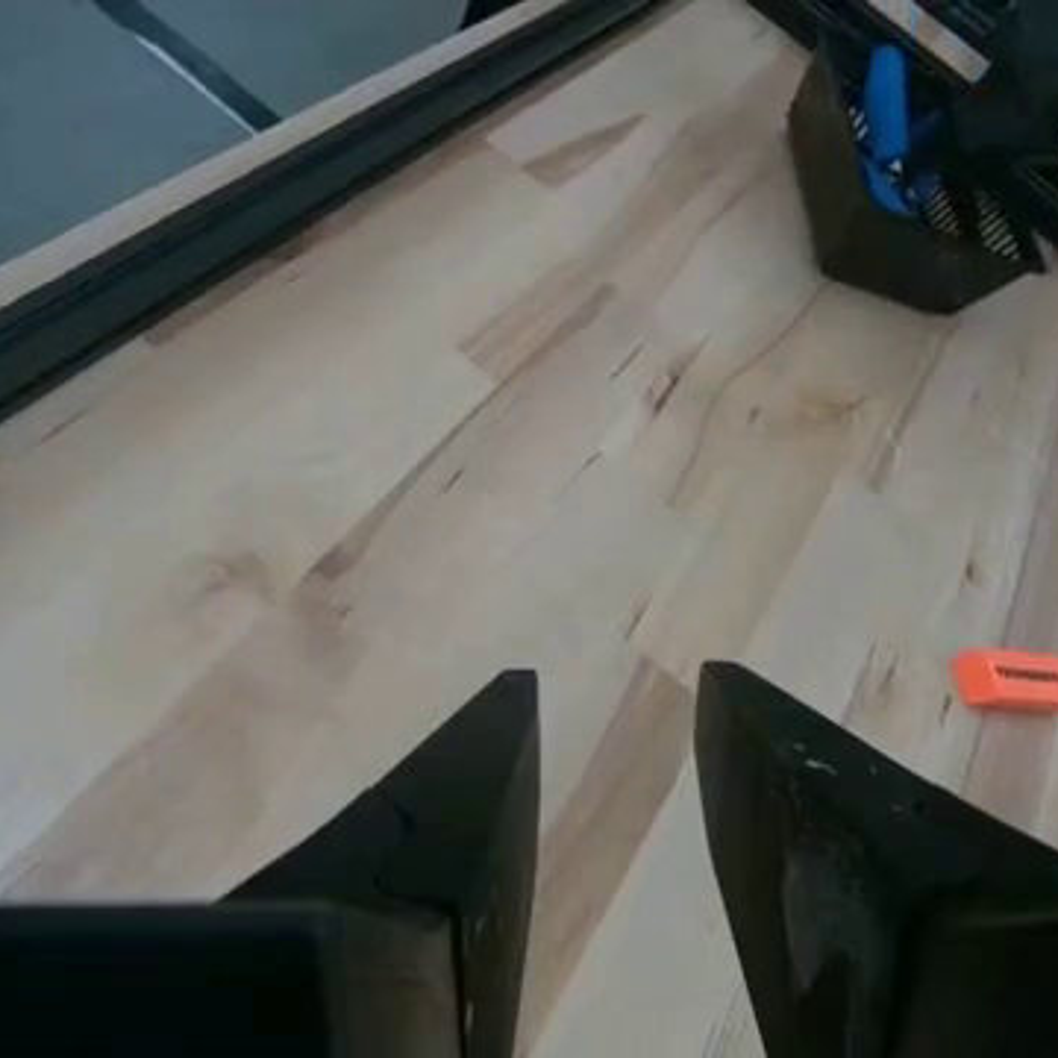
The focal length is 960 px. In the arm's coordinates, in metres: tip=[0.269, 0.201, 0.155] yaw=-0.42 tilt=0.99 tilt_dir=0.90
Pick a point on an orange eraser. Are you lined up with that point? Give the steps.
Orange eraser: at (1000, 677)
Spot straight below the gripper: (347, 965)
Offset right in the picture ≈ 0.247 m
Offset up in the picture ≈ 0.122 m
Picture right, in the arm's axes = (cos(yaw), sin(yaw)) = (cos(-0.42), sin(-0.42)) = (0.913, -0.408)
Picture up, in the arm's axes = (-sin(yaw), cos(yaw)) = (0.408, 0.913)
Move = offset right × picture right + offset up × picture up = 0.247 × (0.913, -0.408) + 0.122 × (0.408, 0.913) = (0.275, 0.011) m
New position = tip + move = (0.269, 0.201) + (0.275, 0.011) = (0.544, 0.212) m
Length of the move = √(0.275² + 0.011²) = 0.275 m
Lined up (within 0.02 m)? 0.275 ≥ 0.02, so no
